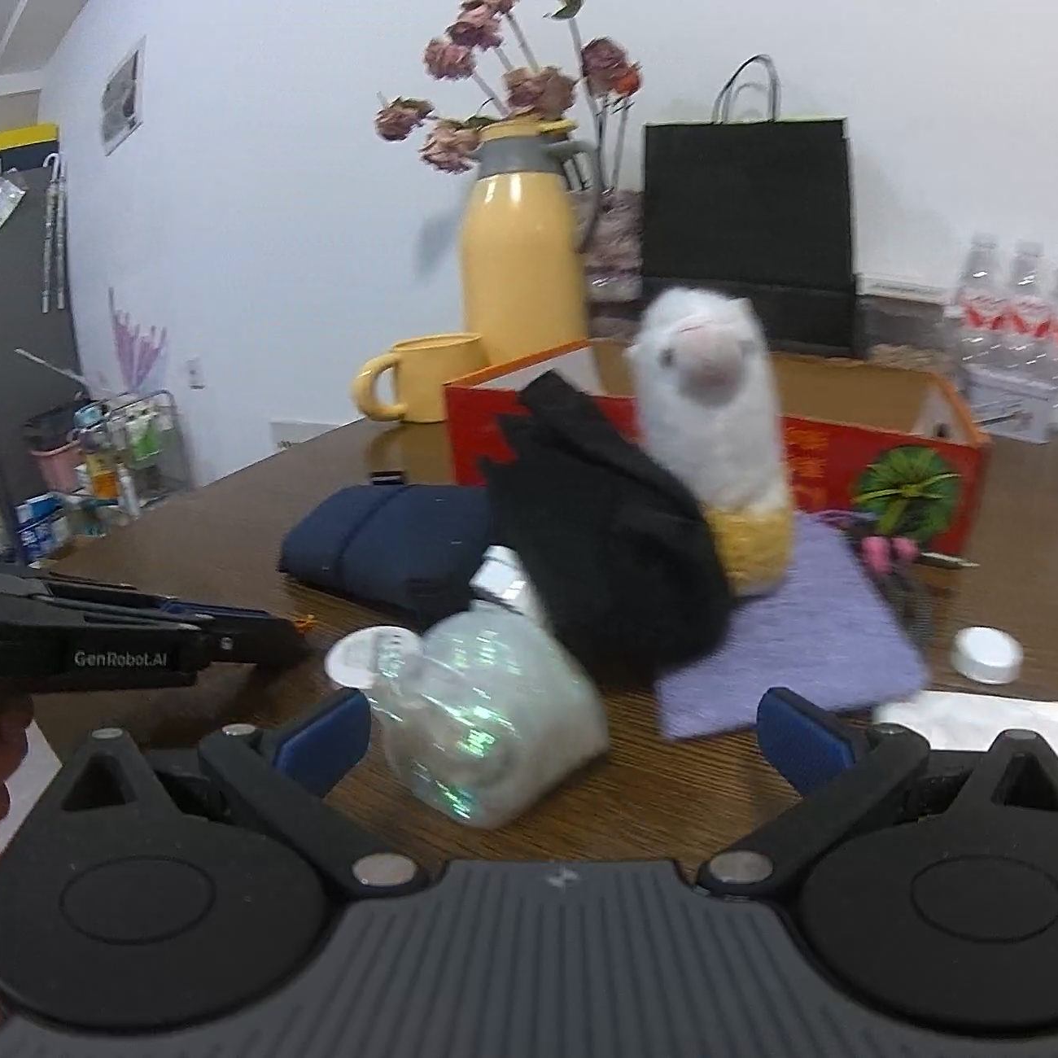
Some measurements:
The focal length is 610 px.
Is the cardboard box seen at x=890, y=442 positioned on the right or on the left of the plush alpaca, as seen in the image?
Right.
For the plush alpaca to end up at the larger white threaded cap seen at x=985, y=655, does it shift right or left?
Right.
From this view, does the plush alpaca appear narrower than 4 in? (yes/no)
Yes.
The larger white threaded cap seen at x=985, y=655 doesn't move. Which direction in the frame, up or down, does the plush alpaca have to travel to reach it?
Down.
